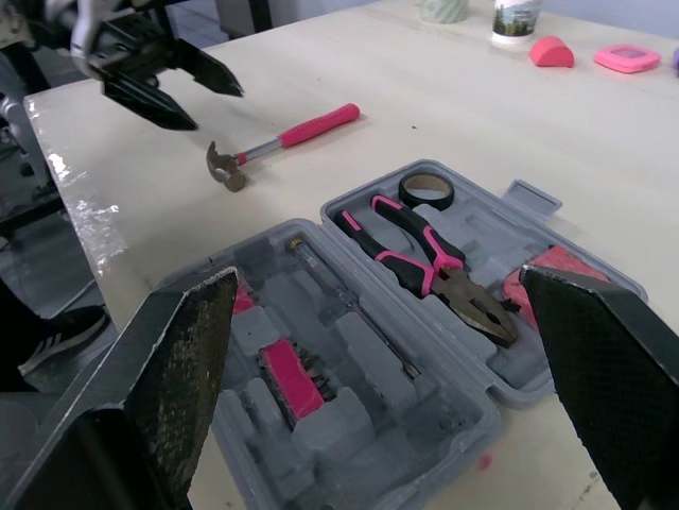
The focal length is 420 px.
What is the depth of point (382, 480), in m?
0.192
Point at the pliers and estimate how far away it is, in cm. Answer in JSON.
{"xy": [447, 281], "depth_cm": 26.4}
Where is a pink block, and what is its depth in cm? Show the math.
Position in the image: (550, 52)
Edges: (531, 51), (572, 52)
Size in the image = sqrt((572 - 531)^2 + (52 - 51)^2) = 41 px
Physical size ≈ 4.9 cm
Distance from the camera = focal length * physical size / size in the image = 420 * 4.9 / 41 = 50.2 cm
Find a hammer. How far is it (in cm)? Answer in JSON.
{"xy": [223, 165], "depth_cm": 39.7}
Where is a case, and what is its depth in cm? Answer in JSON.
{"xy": [408, 414], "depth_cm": 21.3}
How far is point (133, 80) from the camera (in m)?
0.337
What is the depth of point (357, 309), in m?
0.261
